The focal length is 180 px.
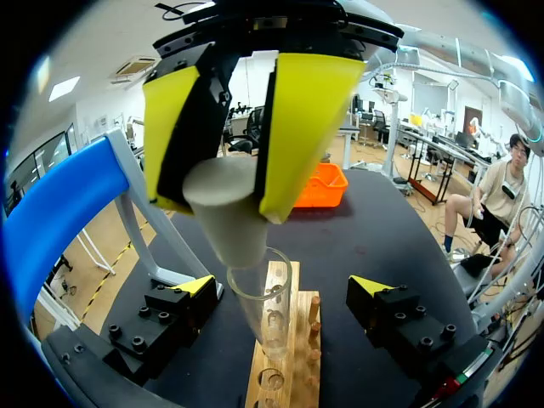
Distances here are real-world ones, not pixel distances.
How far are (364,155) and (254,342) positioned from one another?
143.06 inches

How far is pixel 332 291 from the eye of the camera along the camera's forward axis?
25.6 centimetres

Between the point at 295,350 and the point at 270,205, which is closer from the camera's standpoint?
the point at 270,205

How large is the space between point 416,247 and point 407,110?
601.1cm

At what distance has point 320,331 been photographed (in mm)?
203

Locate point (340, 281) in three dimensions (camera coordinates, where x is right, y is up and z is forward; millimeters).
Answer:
(97, -113, 269)

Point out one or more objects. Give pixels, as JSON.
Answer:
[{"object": "wooden rack", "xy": [286, 373]}, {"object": "test tube", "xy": [263, 310]}, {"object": "stopper", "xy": [223, 212]}]

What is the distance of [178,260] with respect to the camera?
31.9 cm

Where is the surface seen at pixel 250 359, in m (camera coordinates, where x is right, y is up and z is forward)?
(-0.040, -0.191, 0.173)

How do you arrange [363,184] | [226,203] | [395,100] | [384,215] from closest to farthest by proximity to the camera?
1. [226,203]
2. [384,215]
3. [363,184]
4. [395,100]

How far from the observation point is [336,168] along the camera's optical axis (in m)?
0.49

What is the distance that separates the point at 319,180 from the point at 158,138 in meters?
0.35

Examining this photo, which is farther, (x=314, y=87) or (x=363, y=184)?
(x=363, y=184)

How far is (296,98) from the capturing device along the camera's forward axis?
0.06 meters

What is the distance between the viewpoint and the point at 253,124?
2274mm

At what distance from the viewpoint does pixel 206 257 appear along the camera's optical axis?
1.069 ft

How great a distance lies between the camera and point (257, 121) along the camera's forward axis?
231.8cm

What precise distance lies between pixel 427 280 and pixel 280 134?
14.09 inches
